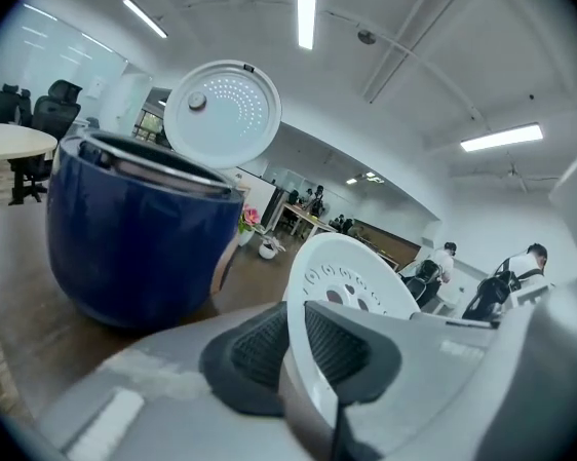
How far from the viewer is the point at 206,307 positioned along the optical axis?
0.847 ft

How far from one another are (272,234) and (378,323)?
10.853 ft

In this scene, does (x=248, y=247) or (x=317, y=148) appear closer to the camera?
(x=248, y=247)

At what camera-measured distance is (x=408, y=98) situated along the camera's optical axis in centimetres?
167.8

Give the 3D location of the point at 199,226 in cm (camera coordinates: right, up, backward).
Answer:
(-8.7, 0.3, -14.0)

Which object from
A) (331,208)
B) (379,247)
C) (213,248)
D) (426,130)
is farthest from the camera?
(331,208)

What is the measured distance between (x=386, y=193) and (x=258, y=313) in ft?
19.498

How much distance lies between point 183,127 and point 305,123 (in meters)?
2.890

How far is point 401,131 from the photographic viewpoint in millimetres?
2291

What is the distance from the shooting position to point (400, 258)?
350.8 cm

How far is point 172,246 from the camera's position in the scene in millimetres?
126

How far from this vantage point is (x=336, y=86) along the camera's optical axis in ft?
7.253

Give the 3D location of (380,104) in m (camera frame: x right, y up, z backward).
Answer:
(1.774, 2.454, -2.188)

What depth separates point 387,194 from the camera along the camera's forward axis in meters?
4.745

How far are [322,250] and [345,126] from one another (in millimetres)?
3165

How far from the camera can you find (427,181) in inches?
96.36

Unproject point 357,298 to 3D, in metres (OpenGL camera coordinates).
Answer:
(0.083, -0.083, -0.169)

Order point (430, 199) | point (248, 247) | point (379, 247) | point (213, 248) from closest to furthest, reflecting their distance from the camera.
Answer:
point (213, 248) < point (248, 247) < point (430, 199) < point (379, 247)

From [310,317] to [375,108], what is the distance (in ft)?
11.906

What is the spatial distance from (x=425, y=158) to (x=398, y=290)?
149.22 inches

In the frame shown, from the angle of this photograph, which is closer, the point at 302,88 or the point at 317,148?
the point at 302,88

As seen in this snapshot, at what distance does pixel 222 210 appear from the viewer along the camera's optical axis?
15.9cm

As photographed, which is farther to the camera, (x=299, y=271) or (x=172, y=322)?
(x=172, y=322)
